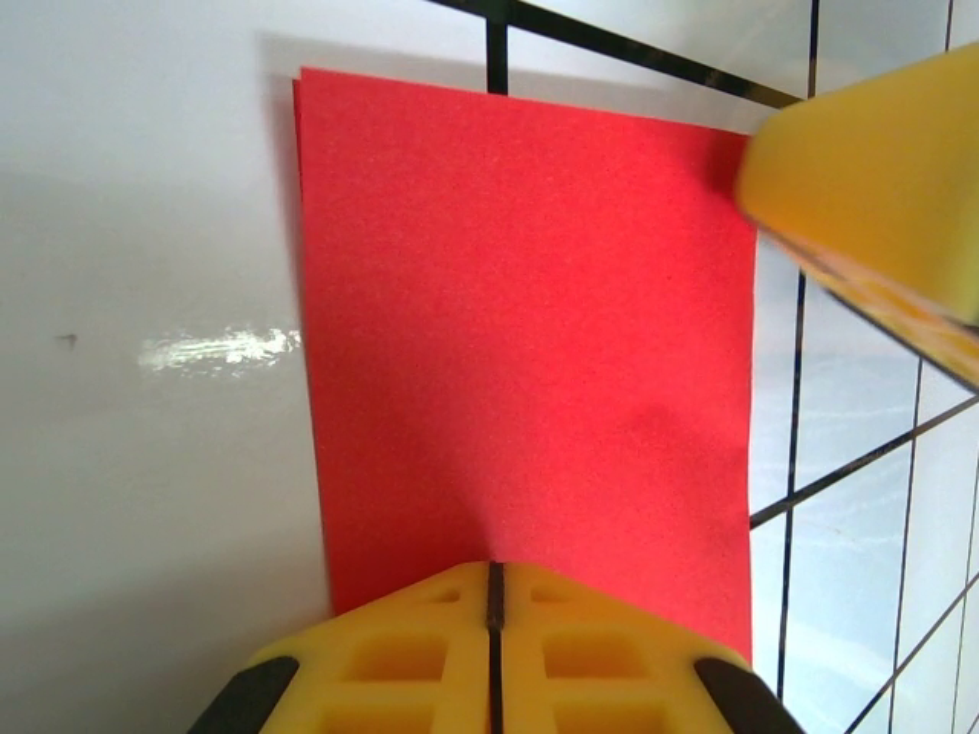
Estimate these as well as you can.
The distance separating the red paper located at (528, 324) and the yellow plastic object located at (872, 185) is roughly 5.0 cm.
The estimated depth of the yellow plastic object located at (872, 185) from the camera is 7.9 cm.
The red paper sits 9.3 cm from the camera.
